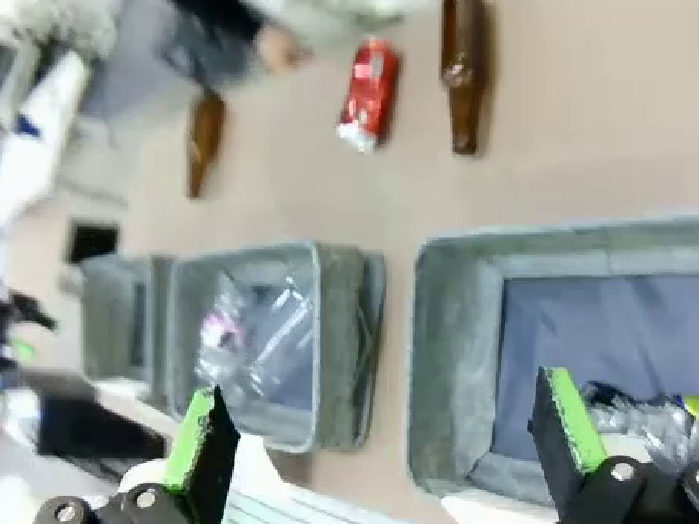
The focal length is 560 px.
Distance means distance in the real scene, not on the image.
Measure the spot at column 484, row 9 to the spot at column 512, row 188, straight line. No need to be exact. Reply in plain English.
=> Straight-line distance, the spot at column 484, row 9 to the spot at column 512, row 188: 21 cm.
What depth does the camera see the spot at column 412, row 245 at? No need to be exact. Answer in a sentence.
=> The depth of the spot at column 412, row 245 is 60 cm.
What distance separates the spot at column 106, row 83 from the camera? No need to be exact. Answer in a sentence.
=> The spot at column 106, row 83 sits 401 cm from the camera.
